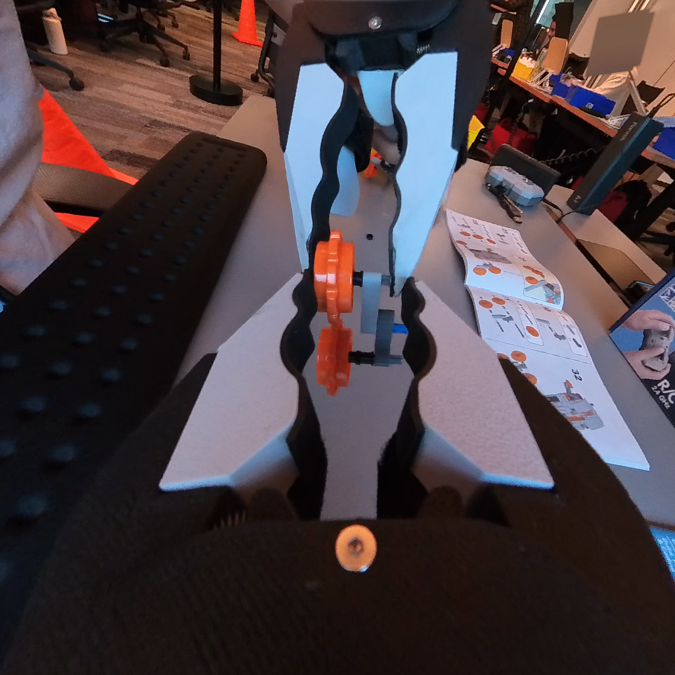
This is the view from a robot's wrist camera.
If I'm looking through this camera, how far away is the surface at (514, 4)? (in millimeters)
3894
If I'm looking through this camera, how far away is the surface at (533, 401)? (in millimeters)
77
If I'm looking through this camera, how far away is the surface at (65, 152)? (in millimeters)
1035
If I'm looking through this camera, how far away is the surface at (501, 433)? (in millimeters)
71
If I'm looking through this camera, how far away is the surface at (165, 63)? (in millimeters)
2655
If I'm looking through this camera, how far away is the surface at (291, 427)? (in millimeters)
76
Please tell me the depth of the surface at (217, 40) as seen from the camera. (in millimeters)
2224
